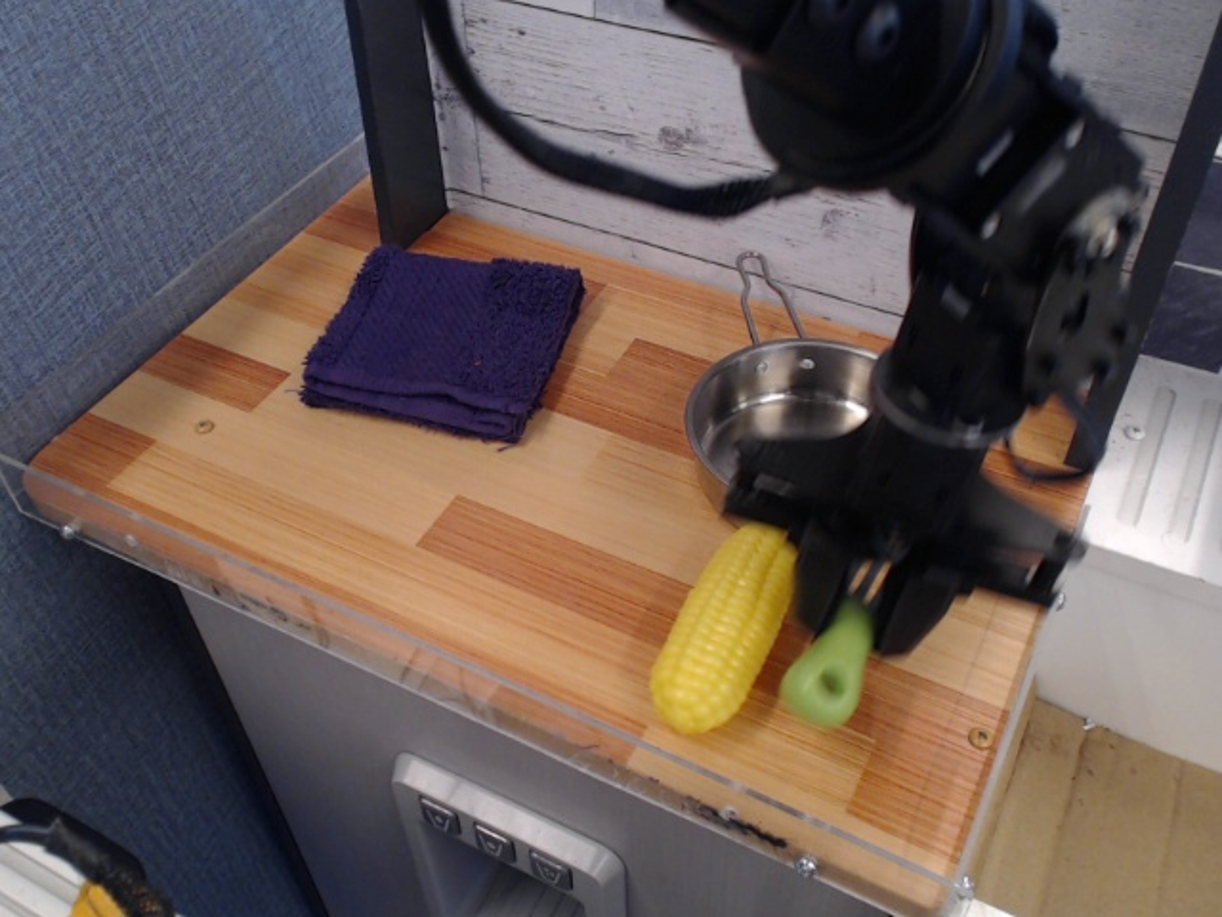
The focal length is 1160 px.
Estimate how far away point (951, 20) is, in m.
0.181
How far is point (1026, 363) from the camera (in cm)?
27.3
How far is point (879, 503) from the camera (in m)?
0.333
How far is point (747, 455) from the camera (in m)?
0.348
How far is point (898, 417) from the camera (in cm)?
30.0
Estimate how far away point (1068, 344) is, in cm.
27.8
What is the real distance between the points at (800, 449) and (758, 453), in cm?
1.3
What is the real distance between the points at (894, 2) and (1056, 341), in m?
0.119
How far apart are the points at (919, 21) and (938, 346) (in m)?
0.121
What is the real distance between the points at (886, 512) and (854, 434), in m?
0.033
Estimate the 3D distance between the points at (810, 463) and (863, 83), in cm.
17.4
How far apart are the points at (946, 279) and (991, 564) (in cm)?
10.6
